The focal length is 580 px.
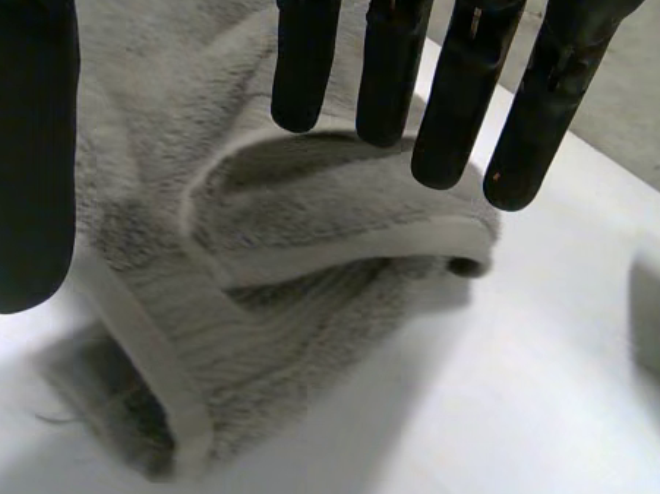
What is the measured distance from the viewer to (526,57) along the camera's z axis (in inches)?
24.55

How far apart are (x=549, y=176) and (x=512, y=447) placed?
30.5cm

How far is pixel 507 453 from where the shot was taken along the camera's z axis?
19.3 cm

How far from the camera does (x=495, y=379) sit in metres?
0.221

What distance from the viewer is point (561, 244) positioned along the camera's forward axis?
353 mm

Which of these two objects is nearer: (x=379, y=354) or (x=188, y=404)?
(x=188, y=404)

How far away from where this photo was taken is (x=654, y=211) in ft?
1.748

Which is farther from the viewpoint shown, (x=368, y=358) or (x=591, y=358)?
(x=591, y=358)

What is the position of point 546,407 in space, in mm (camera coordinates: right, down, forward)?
(83, 61, 222)

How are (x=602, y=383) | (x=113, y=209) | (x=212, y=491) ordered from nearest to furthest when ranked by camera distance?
(x=212, y=491)
(x=113, y=209)
(x=602, y=383)

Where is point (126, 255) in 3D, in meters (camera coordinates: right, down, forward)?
(-0.063, 0.002, 0.174)

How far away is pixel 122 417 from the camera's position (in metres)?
0.139

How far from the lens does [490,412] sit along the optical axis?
0.672ft

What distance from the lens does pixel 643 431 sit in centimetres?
23.9

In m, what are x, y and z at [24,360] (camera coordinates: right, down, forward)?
(-0.076, 0.028, 0.139)

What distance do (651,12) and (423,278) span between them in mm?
479

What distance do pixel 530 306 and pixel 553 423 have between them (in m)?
0.071

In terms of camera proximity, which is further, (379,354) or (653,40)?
(653,40)

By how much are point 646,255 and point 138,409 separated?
1.269 ft

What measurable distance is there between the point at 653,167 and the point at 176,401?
1.971ft

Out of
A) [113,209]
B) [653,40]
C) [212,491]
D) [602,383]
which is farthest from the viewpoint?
[653,40]

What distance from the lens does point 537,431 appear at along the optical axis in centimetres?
20.9
